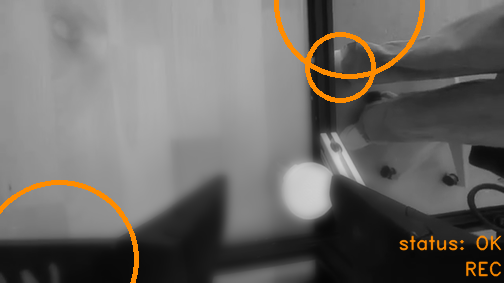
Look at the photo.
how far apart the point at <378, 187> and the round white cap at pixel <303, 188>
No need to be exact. 122 cm.
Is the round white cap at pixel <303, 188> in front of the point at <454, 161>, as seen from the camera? Yep.
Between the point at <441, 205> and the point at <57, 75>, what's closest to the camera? The point at <57, 75>.
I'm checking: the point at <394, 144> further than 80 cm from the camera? Yep.
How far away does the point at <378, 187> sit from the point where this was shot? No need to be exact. 126 cm.
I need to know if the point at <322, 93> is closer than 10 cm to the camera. Nope.
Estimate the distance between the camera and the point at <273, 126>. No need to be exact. 26 cm.
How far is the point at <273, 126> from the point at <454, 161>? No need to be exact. 149 cm.
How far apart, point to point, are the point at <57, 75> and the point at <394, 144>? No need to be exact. 136 cm.
